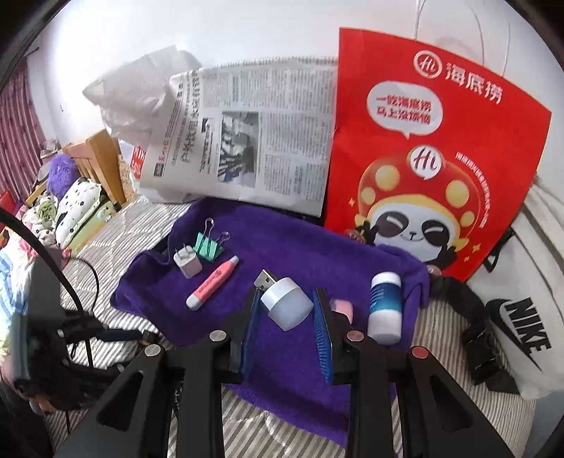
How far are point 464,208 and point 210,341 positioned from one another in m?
0.248

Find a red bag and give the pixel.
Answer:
[433, 148]

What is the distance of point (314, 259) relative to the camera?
0.279 m

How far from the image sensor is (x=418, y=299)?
7.87 inches

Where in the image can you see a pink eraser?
(342,306)

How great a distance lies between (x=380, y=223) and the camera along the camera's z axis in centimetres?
23.8

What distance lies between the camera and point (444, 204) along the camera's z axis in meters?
0.182

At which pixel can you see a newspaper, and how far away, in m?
(246, 140), 0.258 m

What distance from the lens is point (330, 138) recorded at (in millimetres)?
215

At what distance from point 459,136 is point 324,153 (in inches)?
5.94

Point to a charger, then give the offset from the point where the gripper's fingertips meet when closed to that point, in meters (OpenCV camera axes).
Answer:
(187, 262), offset (-0.125, -0.007, 0.120)

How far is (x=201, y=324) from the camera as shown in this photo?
0.220 meters

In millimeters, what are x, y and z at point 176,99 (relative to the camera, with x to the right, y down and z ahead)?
(-171, -217, 252)

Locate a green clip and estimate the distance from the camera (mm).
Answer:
[208, 246], 281 mm

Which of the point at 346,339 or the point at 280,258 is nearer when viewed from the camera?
the point at 346,339

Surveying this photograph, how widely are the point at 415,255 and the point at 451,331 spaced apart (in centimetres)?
11.5

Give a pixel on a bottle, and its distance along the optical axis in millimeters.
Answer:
[385,307], 194 millimeters

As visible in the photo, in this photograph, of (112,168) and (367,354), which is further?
(112,168)

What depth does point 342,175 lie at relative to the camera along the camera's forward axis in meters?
0.232

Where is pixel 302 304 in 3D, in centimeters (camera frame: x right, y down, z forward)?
(0.8, 3.3, 10.6)

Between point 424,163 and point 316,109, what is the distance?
0.125 meters

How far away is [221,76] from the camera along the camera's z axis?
0.214 m

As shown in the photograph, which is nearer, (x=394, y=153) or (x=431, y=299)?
(x=394, y=153)
